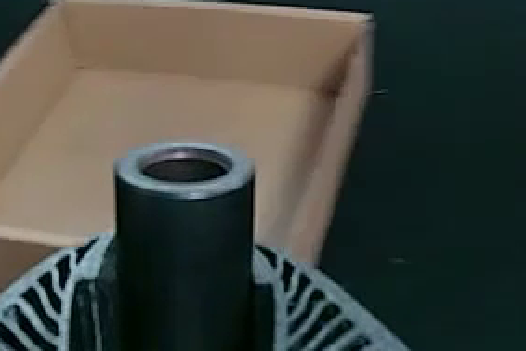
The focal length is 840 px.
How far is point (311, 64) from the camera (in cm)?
39.4
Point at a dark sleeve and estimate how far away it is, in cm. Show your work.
Pixel: (183, 221)
Opposite edges: (118, 284), (254, 283)
Apparent size = √((254 − 118)² + (284 − 283)²) = 136 px
Physical size ≈ 1.9 cm
Depth = focal length × physical size / apparent size = 840 × 1.9 / 136 = 11.7 cm
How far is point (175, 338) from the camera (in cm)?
11.8
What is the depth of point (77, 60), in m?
0.44
